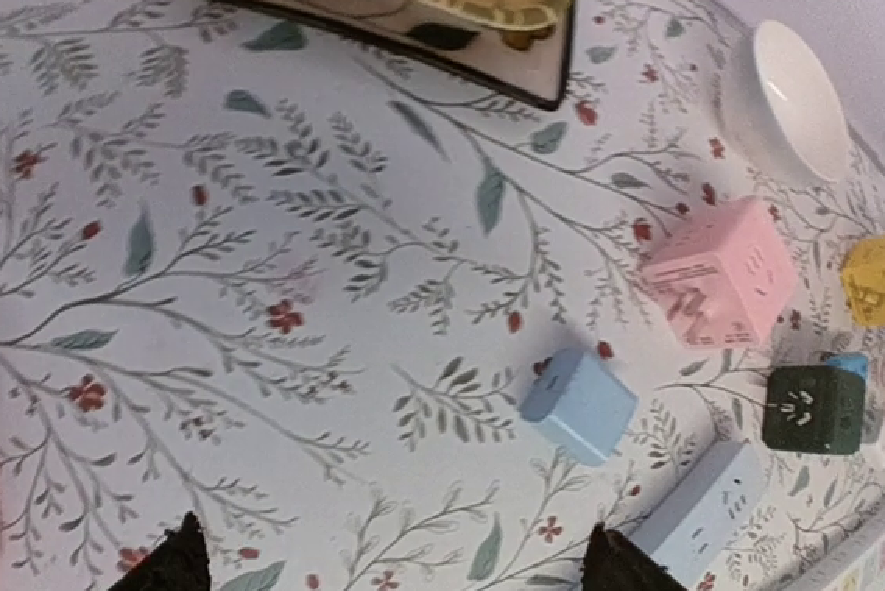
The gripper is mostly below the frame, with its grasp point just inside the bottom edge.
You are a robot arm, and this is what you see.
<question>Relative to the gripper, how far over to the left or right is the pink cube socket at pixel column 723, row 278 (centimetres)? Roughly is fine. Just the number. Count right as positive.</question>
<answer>16</answer>
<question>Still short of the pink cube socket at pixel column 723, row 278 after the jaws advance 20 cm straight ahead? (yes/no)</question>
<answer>No.</answer>
